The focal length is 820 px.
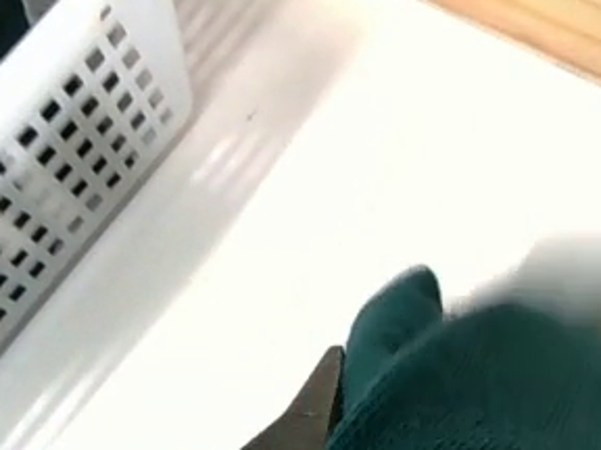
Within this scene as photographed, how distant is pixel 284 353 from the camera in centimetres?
27.6

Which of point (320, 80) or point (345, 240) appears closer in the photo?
point (345, 240)

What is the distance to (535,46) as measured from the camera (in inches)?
11.56

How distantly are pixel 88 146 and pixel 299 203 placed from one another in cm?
7.5

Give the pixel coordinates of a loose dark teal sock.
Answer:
(585,413)

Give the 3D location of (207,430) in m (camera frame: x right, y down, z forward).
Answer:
(-0.030, 0.068, 0.273)

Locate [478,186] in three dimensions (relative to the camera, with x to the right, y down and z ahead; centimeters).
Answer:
(6.2, -1.3, 28.1)

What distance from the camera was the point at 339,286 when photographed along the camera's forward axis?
281mm

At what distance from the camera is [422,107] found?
0.996 ft

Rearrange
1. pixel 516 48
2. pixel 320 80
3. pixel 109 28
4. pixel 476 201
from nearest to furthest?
1. pixel 109 28
2. pixel 476 201
3. pixel 516 48
4. pixel 320 80

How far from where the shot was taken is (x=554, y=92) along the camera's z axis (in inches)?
11.33

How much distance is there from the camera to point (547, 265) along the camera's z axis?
25.9cm

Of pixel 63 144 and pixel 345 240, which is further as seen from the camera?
pixel 345 240

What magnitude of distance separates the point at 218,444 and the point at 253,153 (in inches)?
4.40

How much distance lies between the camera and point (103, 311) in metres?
0.307

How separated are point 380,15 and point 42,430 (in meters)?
0.202

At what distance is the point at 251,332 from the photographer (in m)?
0.284

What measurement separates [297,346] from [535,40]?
0.453ft
